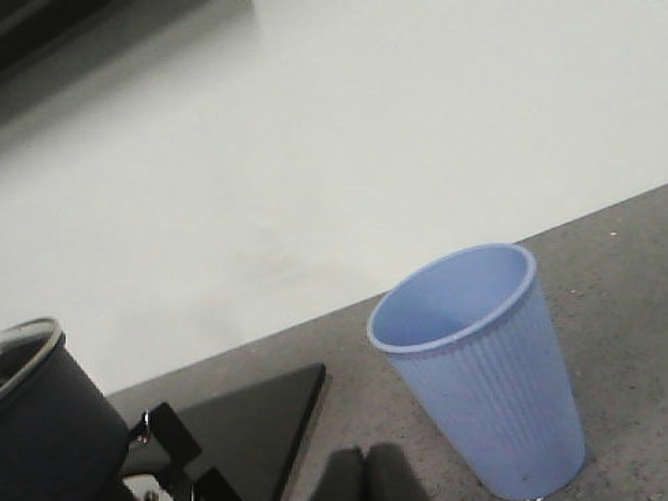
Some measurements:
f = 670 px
Q: Tell me the distance from the viewpoint to the light blue cup.
A. 58.0 centimeters
B. 27.7 centimeters
A: B
Q: Tell me how wide the light blue cup is.
A. 3.2 centimeters
B. 6.6 centimeters
A: B
Q: Can u tell how long the light blue cup is
A. 6.3 centimeters
B. 12.1 centimeters
A: B
